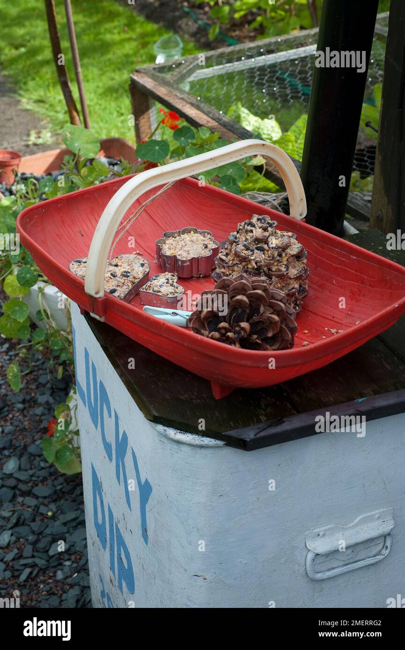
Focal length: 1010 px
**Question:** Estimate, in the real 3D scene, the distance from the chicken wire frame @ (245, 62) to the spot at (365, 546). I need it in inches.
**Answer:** About 57.7 inches.

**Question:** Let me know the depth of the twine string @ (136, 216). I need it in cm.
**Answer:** About 123.4 centimetres.

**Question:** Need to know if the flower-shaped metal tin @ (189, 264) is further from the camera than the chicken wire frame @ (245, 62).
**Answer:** No.

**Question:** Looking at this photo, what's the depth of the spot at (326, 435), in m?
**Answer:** About 1.112 metres.

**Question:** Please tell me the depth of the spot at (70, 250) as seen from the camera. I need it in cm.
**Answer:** About 130.3 centimetres.

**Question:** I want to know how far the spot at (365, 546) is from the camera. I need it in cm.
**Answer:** About 120.6 centimetres.

